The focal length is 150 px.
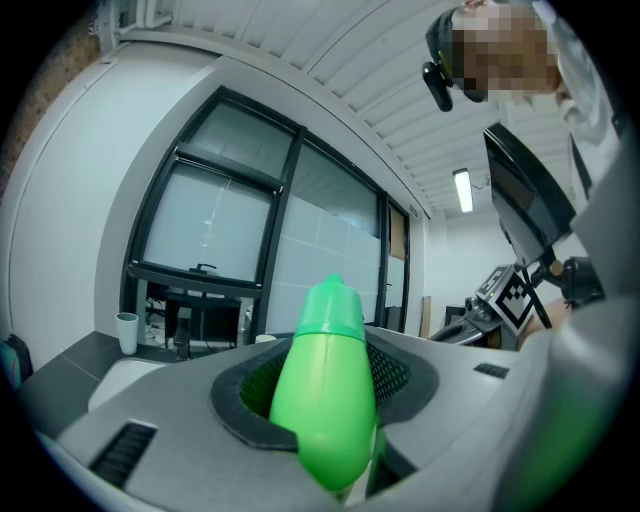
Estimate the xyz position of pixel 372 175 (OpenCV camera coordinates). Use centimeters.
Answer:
(73.0, -112.2, 198.2)

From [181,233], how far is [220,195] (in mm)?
376

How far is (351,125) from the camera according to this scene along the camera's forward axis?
51.20 inches

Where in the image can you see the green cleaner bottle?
(325, 401)

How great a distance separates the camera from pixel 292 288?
4.129 ft

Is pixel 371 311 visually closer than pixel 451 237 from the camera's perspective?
Yes

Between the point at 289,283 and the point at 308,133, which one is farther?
the point at 308,133

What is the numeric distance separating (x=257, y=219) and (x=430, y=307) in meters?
3.31

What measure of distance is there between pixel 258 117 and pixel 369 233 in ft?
6.20

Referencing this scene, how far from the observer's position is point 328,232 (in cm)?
154.0

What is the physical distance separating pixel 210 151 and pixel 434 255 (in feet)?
12.57

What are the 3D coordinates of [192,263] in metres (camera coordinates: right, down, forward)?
(-0.839, 0.067, 0.806)

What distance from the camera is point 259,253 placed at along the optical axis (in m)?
1.09

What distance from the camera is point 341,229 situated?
1.67 m

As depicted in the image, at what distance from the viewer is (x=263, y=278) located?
3.410 ft

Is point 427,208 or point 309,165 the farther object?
point 427,208

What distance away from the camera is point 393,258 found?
7.568 ft

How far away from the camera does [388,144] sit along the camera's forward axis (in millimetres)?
1660
